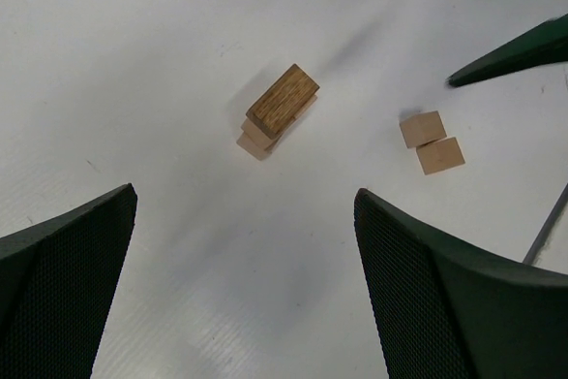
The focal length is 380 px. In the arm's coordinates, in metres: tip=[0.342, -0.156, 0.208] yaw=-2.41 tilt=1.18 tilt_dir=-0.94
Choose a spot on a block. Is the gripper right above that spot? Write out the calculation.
Block: at (443, 155)
Spot straight below the gripper: (201, 230)
Offset right in the image ≈ 0.239 m
Offset up in the image ≈ 0.079 m
Image right, in the arm's axes = (cos(yaw), sin(yaw)) = (cos(-2.41), sin(-2.41)) = (-0.744, -0.668)
Image up, in the arm's axes = (-sin(yaw), cos(yaw)) = (0.668, -0.744)
Move = offset right × image right + offset up × image up = 0.239 × (-0.744, -0.668) + 0.079 × (0.668, -0.744) = (-0.125, -0.218) m
New position = tip + move = (0.342, -0.156) + (-0.125, -0.218) = (0.217, -0.374) m
Distance to move = √((-0.125)² + (-0.218)²) = 0.251 m
Lined up (within 0.02 m)? 0.251 ≥ 0.02, so no
